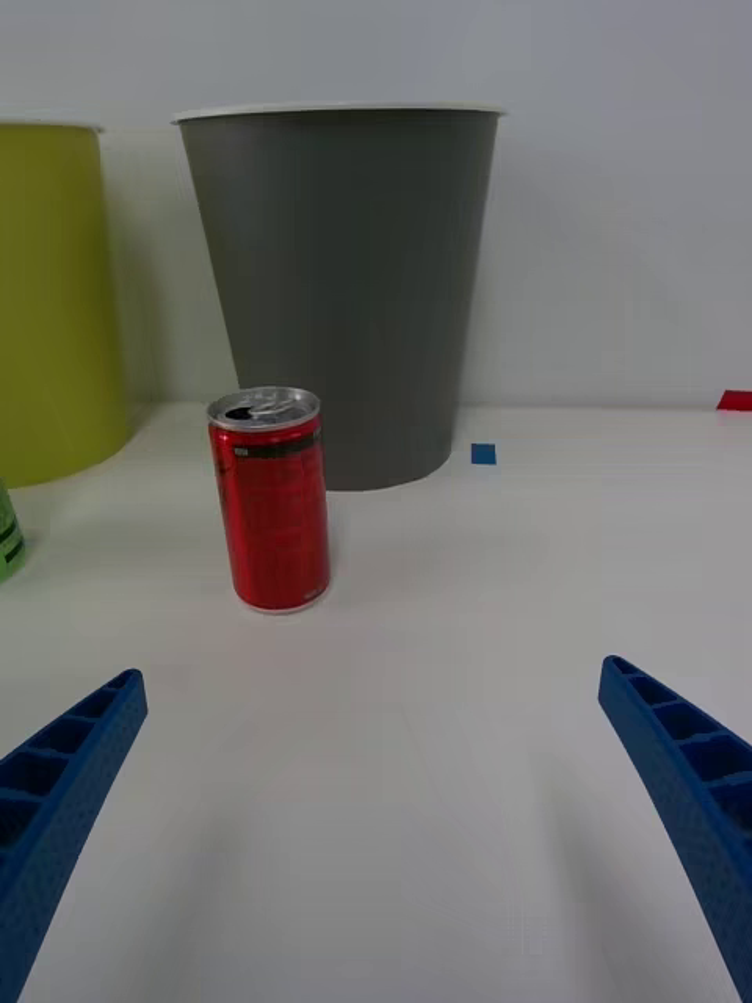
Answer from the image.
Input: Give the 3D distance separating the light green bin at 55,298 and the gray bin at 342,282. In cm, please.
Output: The direct distance between the light green bin at 55,298 and the gray bin at 342,282 works out to 20cm.
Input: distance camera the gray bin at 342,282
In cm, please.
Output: The distance from the camera to the gray bin at 342,282 is 36cm.
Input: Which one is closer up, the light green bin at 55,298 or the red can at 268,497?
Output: Comparing the light green bin at 55,298 with the red can at 268,497, the nearer to the camera is the red can.
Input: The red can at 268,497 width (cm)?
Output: To grasp the red can at 268,497, the gripper must open about 5cm.
